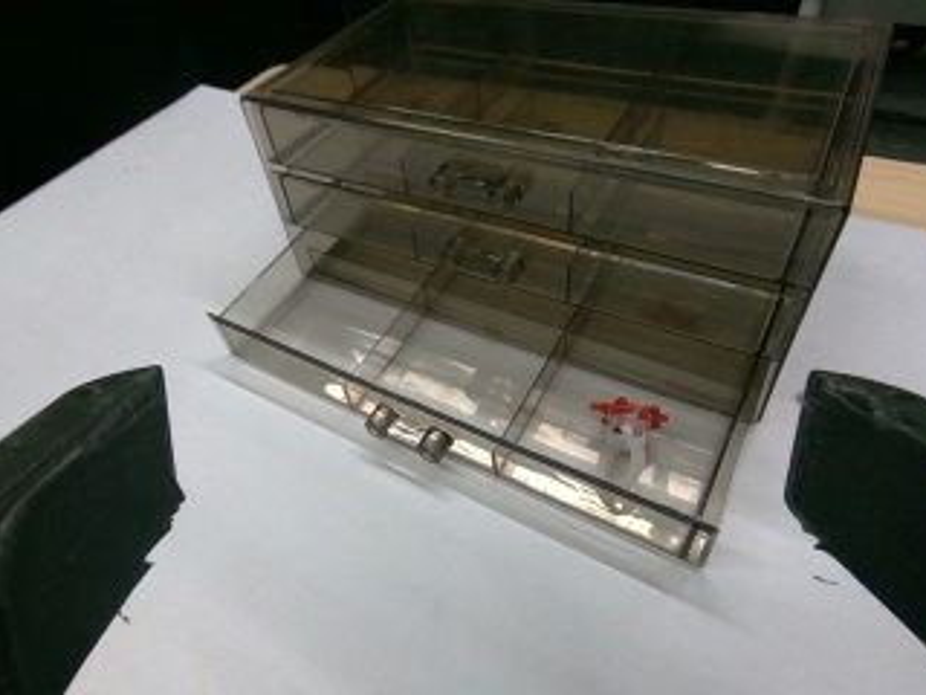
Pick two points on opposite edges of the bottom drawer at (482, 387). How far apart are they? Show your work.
Physical size: about 22.6 cm
Edges: (226, 310), (728, 461)
Size in the image = sqrt((728 - 226)^2 + (461 - 310)^2) = 524 px
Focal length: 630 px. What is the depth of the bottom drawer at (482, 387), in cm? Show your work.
Depth = focal length * physical size / size in the image = 630 * 22.6 / 524 = 27.2 cm
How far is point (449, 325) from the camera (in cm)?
30.5
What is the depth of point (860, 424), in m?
0.075
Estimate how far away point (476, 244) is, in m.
0.257
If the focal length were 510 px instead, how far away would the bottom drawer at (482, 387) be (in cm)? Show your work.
Depth = focal length * physical size / size in the image = 510 * 22.6 / 524 = 22.0 cm
